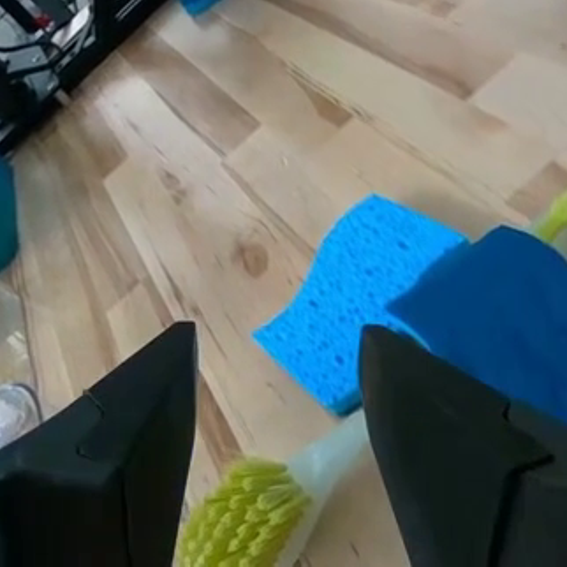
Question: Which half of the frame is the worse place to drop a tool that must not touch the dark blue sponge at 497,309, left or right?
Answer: right

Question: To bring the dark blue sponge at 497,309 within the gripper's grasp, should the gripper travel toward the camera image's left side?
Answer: no

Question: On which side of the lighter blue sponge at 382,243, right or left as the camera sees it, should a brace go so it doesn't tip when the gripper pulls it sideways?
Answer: left

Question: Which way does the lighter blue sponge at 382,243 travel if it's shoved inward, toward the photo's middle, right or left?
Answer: left

